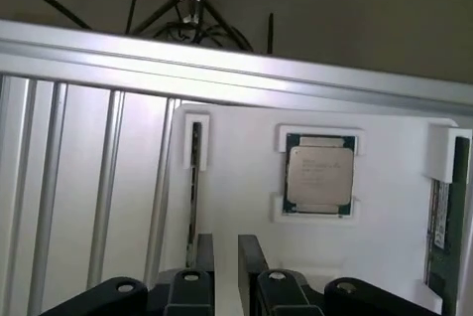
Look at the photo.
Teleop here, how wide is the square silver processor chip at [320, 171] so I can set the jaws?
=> Just about 4.2 centimeters.
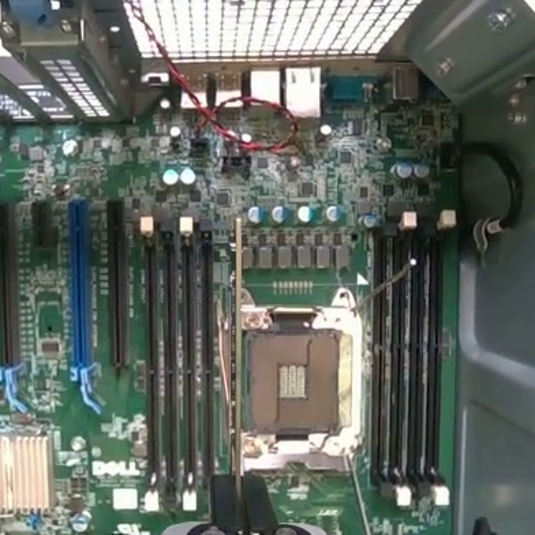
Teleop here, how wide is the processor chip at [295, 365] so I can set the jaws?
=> Just about 4.9 centimeters.
